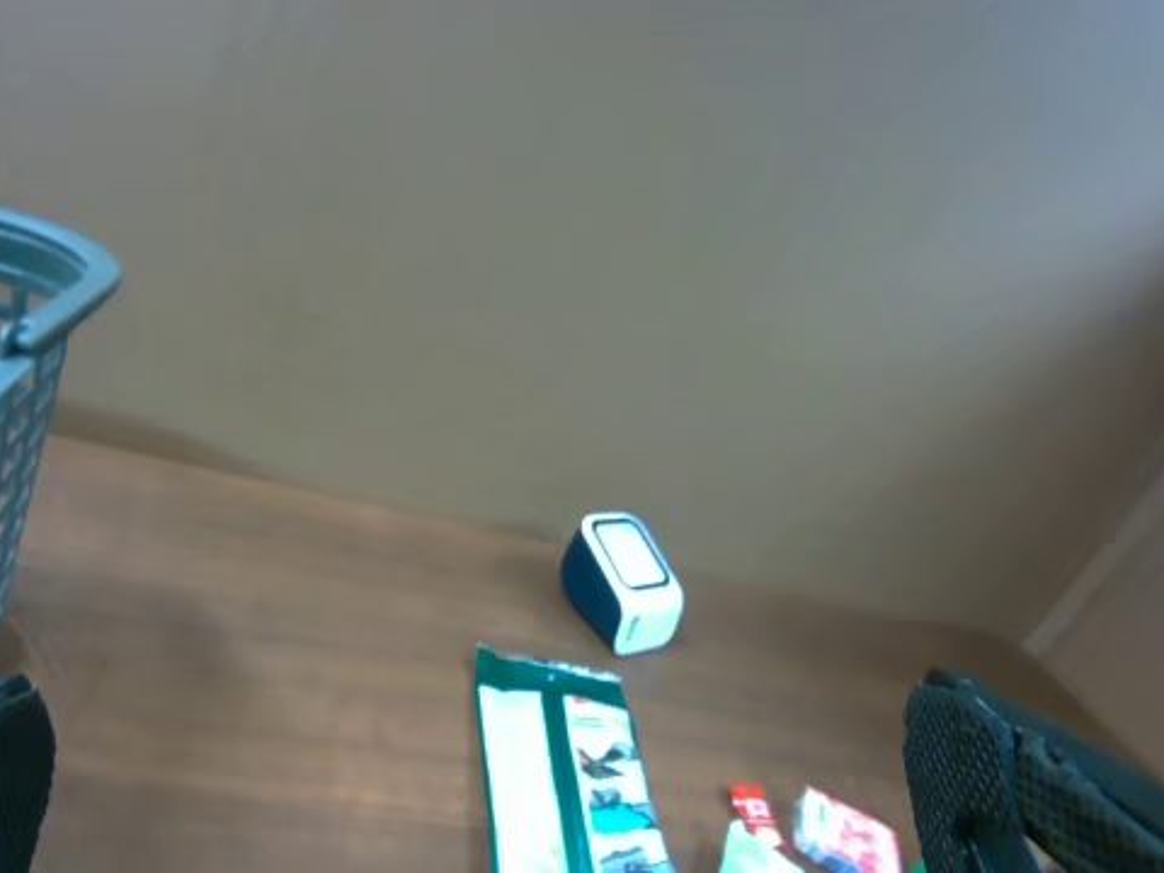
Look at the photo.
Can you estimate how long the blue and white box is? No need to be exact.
about 0.14 metres
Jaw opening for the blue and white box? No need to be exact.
about 0.10 metres
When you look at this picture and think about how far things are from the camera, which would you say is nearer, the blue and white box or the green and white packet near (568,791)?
the green and white packet
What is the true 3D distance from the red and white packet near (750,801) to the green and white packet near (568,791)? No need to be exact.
about 0.17 metres
